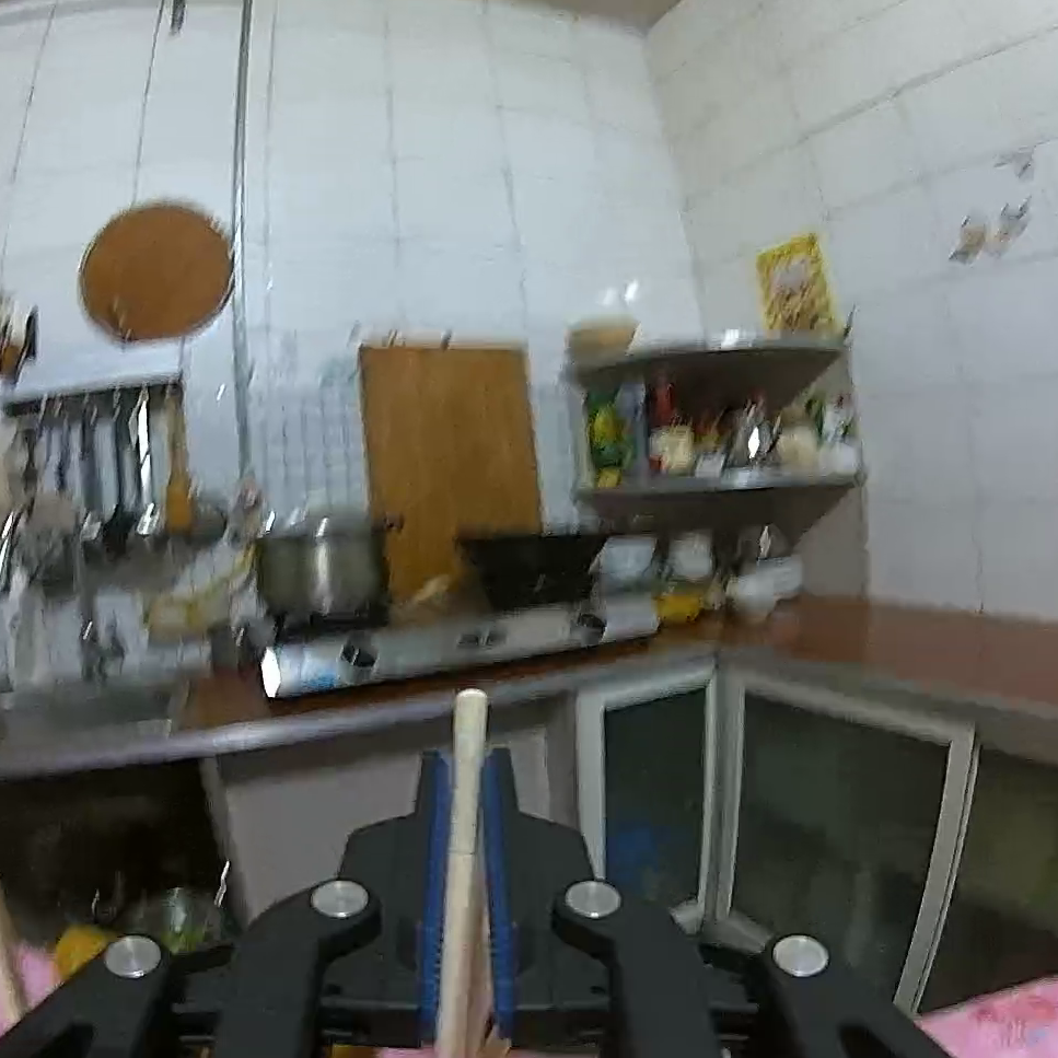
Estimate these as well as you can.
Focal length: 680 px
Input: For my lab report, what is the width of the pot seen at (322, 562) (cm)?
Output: 23.3 centimeters.
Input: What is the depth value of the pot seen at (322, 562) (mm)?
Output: 1117 millimeters.
